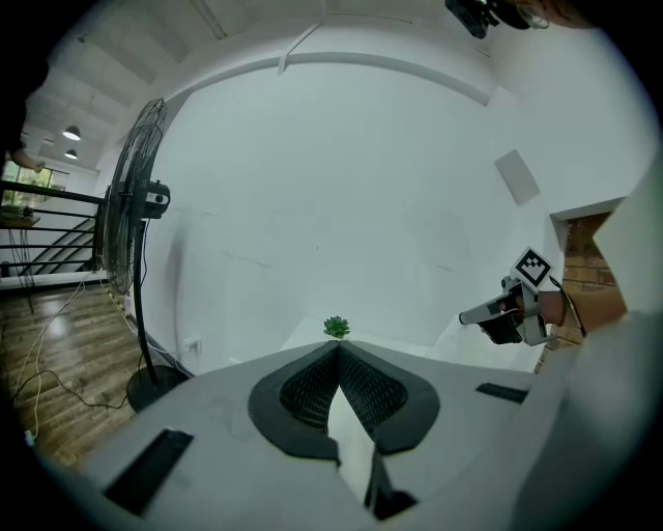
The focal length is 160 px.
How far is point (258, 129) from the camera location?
54.5 centimetres

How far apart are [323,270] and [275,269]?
7.18 inches

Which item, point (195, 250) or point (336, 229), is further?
point (195, 250)

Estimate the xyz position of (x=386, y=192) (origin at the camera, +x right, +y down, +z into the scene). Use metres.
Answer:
(0.186, -0.262, 0.510)

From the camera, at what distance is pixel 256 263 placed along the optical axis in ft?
1.844

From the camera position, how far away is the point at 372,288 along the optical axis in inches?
20.73

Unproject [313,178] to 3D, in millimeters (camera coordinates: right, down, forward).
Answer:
(-77, -323, 532)

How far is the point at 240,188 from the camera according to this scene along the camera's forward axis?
56.0 centimetres

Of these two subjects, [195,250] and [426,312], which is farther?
[195,250]

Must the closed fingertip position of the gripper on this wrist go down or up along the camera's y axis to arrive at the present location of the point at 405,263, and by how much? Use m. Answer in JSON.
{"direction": "up", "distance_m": 0.061}

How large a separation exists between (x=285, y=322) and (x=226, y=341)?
0.331 m

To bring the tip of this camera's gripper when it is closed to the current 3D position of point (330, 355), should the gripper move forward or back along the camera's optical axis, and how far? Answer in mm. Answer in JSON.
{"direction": "back", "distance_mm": 20}

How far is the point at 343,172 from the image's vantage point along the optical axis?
52.1cm

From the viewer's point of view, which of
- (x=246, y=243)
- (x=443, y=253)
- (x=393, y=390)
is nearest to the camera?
(x=393, y=390)

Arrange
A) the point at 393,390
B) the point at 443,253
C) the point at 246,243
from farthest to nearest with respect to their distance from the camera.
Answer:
the point at 246,243 → the point at 443,253 → the point at 393,390

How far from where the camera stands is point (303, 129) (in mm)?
527

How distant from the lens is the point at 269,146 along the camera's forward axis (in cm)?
54.3

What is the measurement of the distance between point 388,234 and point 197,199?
882 mm

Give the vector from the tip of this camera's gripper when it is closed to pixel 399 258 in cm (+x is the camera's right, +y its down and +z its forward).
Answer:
(21.5, -7.9, 40.5)

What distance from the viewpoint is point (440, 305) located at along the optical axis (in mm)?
504

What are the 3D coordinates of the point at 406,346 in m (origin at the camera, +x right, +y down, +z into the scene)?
(0.250, 0.280, 0.480)

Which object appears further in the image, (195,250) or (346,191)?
(195,250)

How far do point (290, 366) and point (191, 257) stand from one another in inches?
33.33

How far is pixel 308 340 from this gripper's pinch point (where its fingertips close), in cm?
33.0

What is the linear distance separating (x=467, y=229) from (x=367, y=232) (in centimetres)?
39.9

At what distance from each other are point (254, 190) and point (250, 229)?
163 mm

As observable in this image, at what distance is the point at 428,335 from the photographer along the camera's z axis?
0.510m
